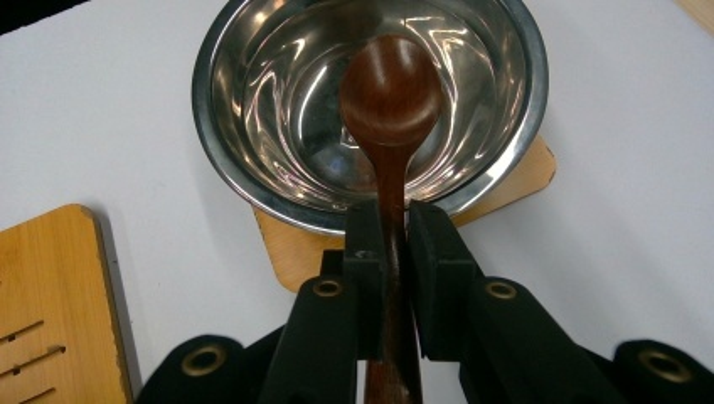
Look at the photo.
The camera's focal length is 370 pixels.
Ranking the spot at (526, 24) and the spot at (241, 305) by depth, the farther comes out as the spot at (241, 305).
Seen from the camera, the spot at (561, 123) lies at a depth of 0.183 meters.
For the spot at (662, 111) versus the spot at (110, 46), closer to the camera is the spot at (662, 111).
